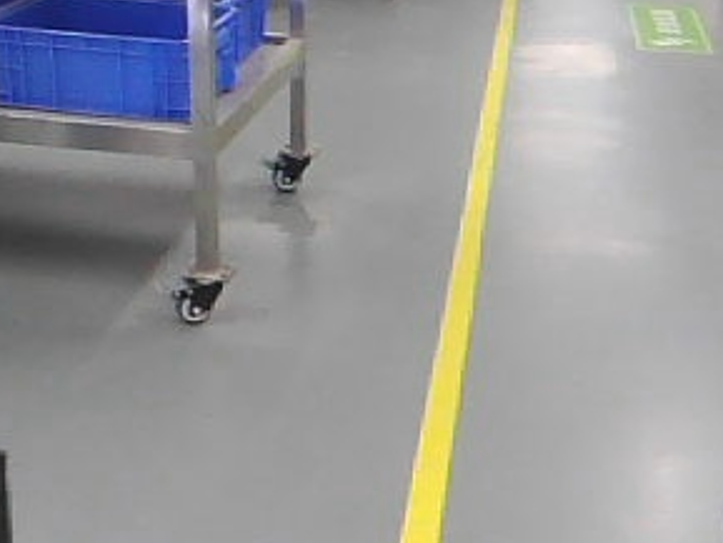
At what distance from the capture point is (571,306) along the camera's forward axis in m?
2.55

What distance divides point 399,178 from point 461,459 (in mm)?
1266

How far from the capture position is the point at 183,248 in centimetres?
275.0

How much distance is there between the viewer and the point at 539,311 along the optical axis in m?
2.52

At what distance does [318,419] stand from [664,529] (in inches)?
23.58

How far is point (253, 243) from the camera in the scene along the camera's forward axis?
2.78m

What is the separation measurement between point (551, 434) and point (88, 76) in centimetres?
107.4

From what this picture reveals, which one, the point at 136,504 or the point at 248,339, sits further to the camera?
the point at 248,339

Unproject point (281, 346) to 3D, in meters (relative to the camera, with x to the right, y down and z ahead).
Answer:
(-0.152, 0.143, 2.364)

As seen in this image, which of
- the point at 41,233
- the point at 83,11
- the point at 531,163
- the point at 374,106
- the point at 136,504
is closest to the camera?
the point at 136,504

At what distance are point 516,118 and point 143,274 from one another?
144.4 centimetres

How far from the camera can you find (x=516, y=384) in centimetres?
226.6

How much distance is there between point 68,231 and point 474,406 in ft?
3.66

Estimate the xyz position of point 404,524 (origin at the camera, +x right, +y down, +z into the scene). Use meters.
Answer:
(0.064, 0.380, 1.875)

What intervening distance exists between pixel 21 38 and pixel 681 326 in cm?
140.1

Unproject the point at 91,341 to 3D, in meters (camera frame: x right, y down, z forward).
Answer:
(-0.512, 0.133, 2.365)

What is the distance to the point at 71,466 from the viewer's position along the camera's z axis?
1991mm

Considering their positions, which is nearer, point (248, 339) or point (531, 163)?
point (248, 339)

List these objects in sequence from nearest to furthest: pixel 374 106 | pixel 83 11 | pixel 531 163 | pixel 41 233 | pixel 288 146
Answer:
pixel 83 11, pixel 41 233, pixel 288 146, pixel 531 163, pixel 374 106

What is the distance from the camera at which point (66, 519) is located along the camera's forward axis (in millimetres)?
1864

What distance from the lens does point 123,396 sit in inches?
85.91

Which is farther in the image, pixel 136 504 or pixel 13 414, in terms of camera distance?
pixel 13 414

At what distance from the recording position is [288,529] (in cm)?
185.4
